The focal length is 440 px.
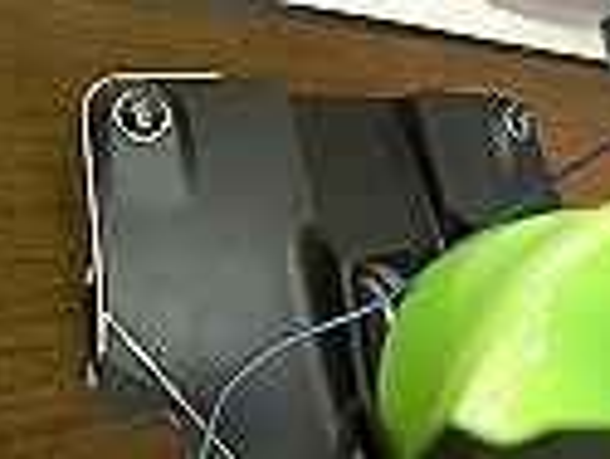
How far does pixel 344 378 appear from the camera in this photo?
1.416 ft

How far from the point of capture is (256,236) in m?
0.46

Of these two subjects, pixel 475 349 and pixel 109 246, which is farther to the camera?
pixel 109 246

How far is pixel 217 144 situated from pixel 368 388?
0.969 feet

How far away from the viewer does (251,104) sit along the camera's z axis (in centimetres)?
50.8

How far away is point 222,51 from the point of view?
75.0 cm

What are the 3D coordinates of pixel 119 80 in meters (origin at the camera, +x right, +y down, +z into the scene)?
(-0.188, -0.152, 0.451)

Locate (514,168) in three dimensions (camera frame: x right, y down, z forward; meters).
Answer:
(0.308, -0.090, 0.649)

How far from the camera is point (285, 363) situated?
43.0 cm

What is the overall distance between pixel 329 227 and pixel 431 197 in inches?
6.25

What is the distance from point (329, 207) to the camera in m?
0.54

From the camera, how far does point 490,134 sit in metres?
0.65

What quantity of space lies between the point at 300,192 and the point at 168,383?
0.771 ft

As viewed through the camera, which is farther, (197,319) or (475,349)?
(197,319)

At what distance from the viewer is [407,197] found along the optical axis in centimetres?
59.6

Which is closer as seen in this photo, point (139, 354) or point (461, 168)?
point (139, 354)

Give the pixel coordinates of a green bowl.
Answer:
(563,329)

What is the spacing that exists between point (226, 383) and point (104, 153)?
250 millimetres
